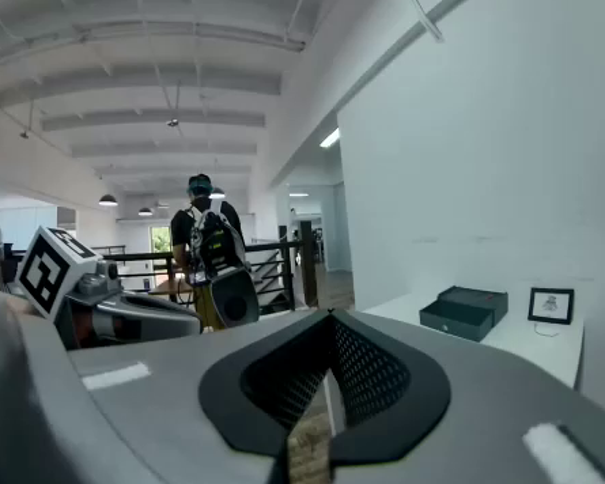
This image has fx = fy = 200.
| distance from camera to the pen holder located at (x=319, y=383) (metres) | Not in this picture |
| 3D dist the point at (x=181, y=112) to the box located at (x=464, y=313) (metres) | 4.83 |
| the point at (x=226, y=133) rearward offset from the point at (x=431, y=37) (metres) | 3.75 |
